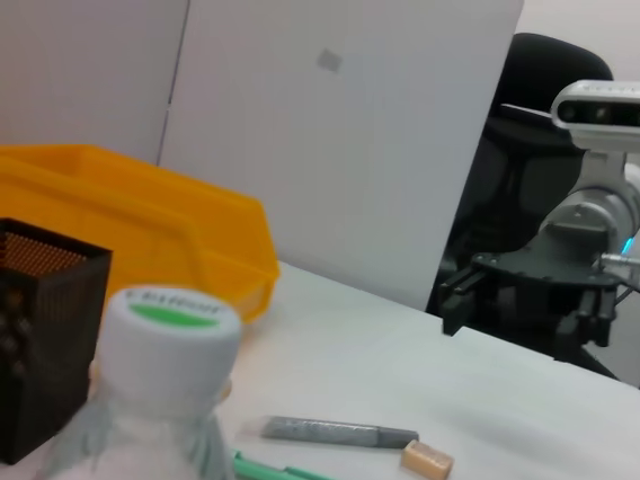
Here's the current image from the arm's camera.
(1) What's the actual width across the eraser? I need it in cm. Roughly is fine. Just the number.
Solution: 2
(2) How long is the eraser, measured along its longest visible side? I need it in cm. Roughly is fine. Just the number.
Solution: 3
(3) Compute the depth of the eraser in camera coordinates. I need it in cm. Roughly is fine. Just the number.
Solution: 47
